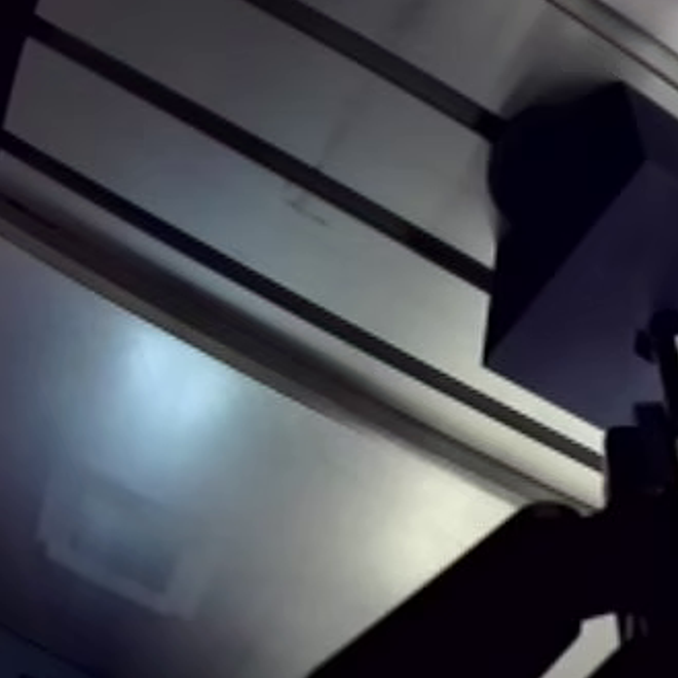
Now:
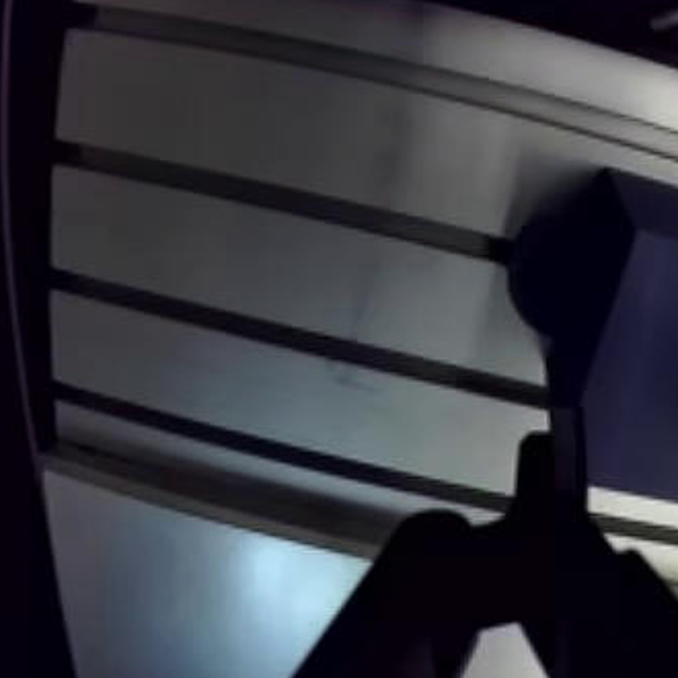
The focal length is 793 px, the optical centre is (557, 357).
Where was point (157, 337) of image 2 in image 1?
[121, 112]
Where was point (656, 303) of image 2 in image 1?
[637, 234]
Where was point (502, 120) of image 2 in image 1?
[537, 3]
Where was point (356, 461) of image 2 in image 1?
[282, 286]
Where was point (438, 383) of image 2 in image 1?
[386, 234]
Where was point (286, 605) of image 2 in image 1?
[171, 409]
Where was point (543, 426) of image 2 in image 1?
[474, 305]
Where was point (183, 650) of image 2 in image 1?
[57, 428]
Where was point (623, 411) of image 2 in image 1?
[569, 325]
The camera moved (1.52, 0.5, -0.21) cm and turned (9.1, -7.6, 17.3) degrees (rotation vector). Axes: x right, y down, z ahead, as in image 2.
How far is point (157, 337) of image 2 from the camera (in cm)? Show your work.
Same point in image 1: (121, 112)
Lens distortion: too large to triangulate
Depth by eye ≈ 27.0 cm
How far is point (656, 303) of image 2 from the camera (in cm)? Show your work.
Same point in image 1: (637, 234)
Lens distortion: small
Corrected for the turn = (637, 234) rotated by (-9.1, 7.6, -17.3) degrees = (720, 324)
Shift in x = 720 - 656 = 64 px
Pixels from centre = 720 - 557 = 163 px
Depth = (focal length * move right - pixels from centre * move ahead) / shift = (793 * 1.52 - 163 * (-0.21)) / 64 = (1205.36 - (-34.23)) / 64 = 1239.59 / 64 = 19.4 cm
